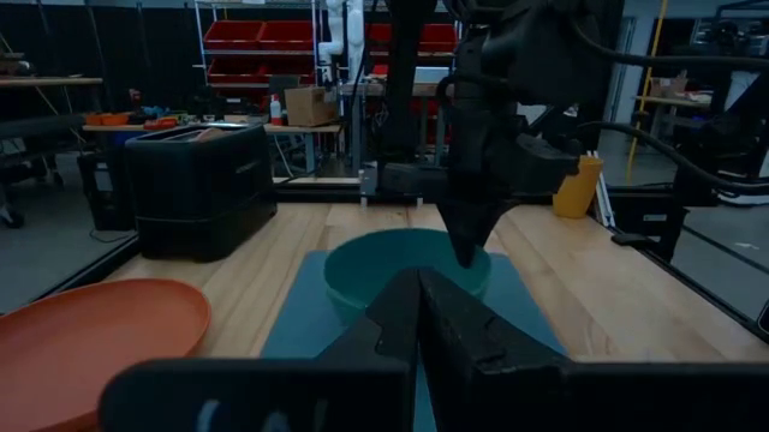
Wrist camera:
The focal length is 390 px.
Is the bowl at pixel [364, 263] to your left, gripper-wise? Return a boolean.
true
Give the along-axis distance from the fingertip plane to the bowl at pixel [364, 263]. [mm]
280
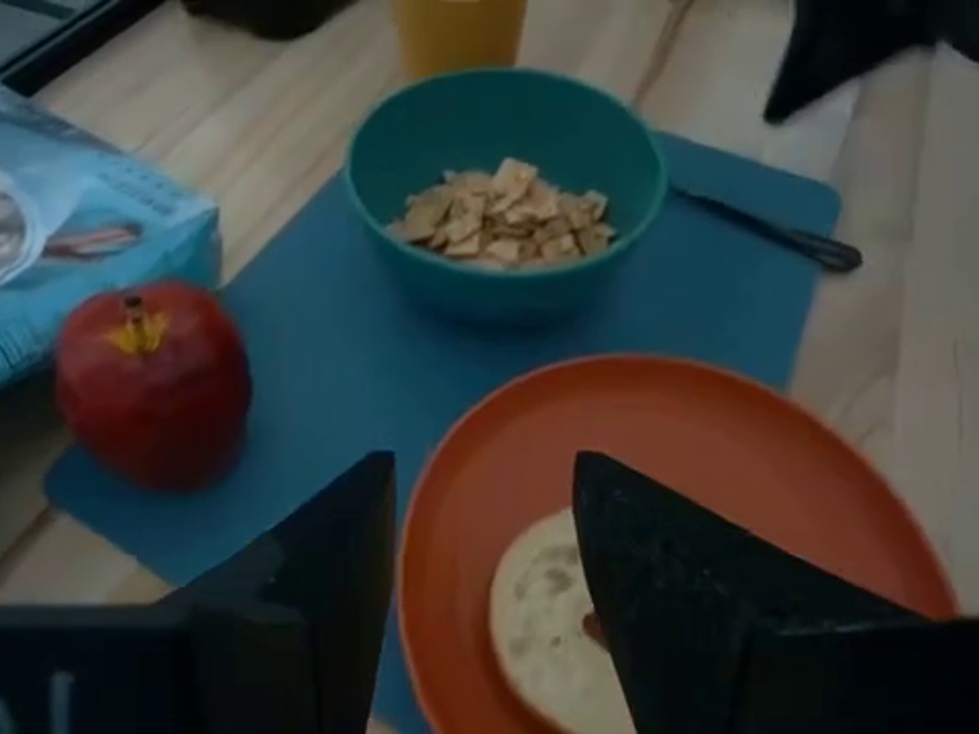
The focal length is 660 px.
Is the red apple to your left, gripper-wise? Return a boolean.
true
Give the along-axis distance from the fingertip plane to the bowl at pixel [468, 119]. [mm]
296
